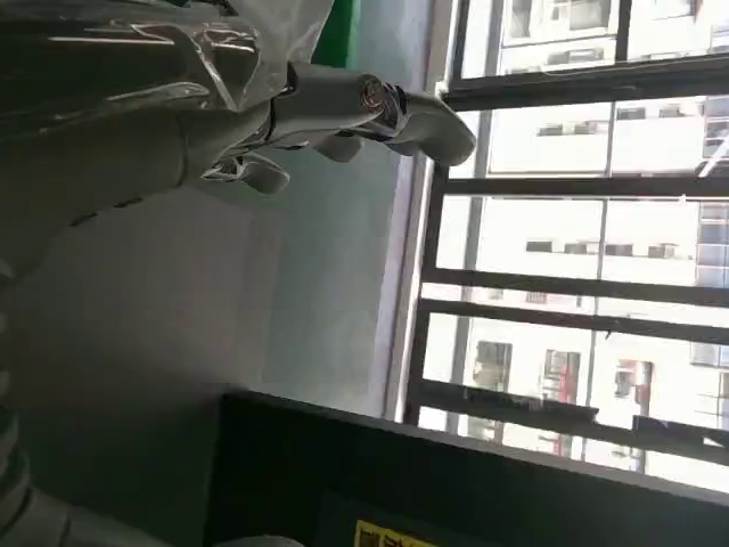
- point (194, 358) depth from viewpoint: 280 mm
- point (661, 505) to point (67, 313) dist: 252 mm
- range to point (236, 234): 314 mm
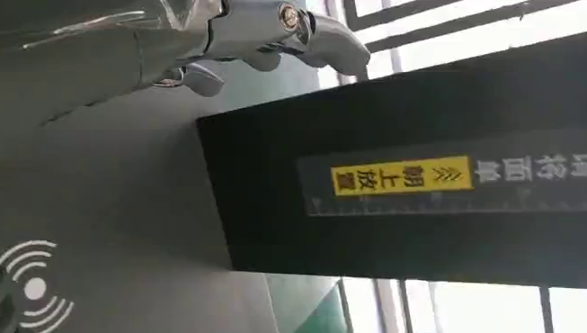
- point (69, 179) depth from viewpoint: 187 mm
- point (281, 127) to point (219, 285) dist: 120 mm
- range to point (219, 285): 268 mm
